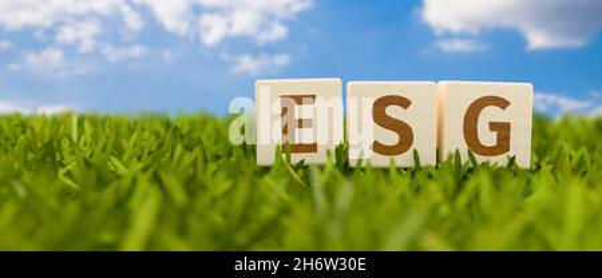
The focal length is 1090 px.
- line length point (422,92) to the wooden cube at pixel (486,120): 2.6 cm
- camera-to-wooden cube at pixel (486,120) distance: 36.4 cm
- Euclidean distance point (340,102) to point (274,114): 2.1 cm
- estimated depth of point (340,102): 35.2 cm
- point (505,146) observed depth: 36.4 cm
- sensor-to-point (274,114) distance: 35.3 cm
